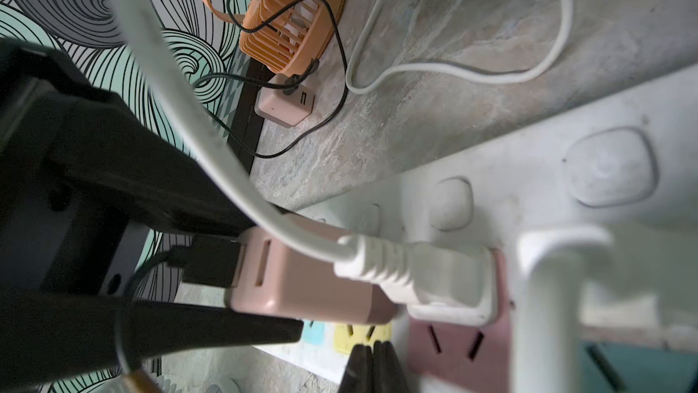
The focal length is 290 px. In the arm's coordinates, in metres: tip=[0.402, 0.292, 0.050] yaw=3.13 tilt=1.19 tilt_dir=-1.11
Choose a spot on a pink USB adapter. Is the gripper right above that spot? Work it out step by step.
Pink USB adapter: at (303, 281)
Spot straight below the gripper: (396, 358)
Offset right in the image ≈ 0.005 m (measured parallel to the ground, though from here the point appears left of the landing spot)
Offset up in the image ≈ 0.017 m
Image right, in the arm's axes = (cos(yaw), sin(yaw)) = (cos(3.13), sin(3.13)) = (-1.000, 0.012)
Image up, in the arm's axes = (-sin(yaw), cos(yaw)) = (-0.012, -1.000)
Move = offset right × image right + offset up × image up = 0.005 × (-1.000, 0.012) + 0.017 × (-0.012, -1.000) = (-0.005, -0.017) m
Target = tip + move = (0.402, 0.292) + (-0.005, -0.017) = (0.397, 0.275) m
Length of the move = √((-0.005)² + (-0.017)²) = 0.018 m
Lined up (within 0.02 m)? 0.018 < 0.02, so yes
